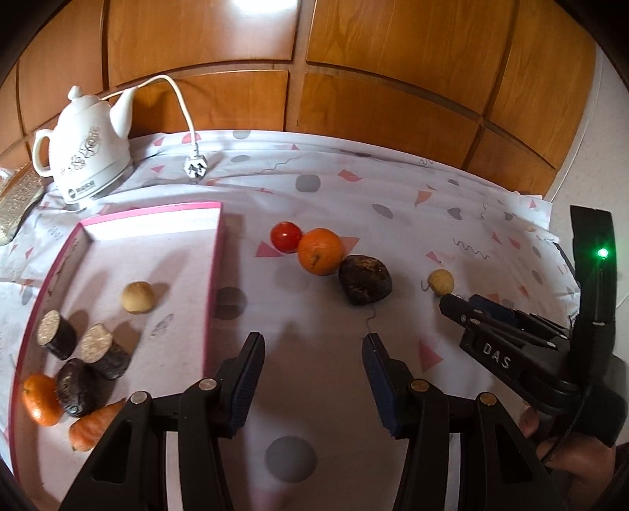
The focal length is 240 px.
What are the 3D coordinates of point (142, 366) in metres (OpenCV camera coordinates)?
(-0.120, 0.065, 0.130)

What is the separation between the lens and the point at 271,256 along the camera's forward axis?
0.712 feet

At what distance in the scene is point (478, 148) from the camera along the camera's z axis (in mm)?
390

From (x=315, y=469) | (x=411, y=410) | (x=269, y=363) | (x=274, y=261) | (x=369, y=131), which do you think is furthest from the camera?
(x=369, y=131)

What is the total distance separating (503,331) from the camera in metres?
0.11

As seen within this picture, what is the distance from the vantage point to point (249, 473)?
0.10 metres

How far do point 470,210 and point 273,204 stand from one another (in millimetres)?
313

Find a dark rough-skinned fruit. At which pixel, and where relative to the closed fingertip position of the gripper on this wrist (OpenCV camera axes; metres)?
(365, 279), offset (0.042, -0.030, 0.060)

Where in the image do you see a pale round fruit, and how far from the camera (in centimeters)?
[137,297], 14.7 centimeters

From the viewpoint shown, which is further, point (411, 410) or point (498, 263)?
point (498, 263)

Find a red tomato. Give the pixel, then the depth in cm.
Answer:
(286,237), 20.8 cm

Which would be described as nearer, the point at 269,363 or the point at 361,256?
the point at 269,363

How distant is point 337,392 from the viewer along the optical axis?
0.487 feet

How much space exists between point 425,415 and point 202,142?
443 mm

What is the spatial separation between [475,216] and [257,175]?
0.35 metres

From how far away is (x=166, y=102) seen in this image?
29.6 centimetres

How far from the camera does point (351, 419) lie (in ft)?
0.45

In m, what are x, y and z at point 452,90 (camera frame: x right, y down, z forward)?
(0.265, -0.349, 0.300)

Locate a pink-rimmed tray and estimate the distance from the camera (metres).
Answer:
[211,274], 0.160 metres

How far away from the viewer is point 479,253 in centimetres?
28.5

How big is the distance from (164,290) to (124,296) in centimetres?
3.7

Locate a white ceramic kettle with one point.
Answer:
[85,157]
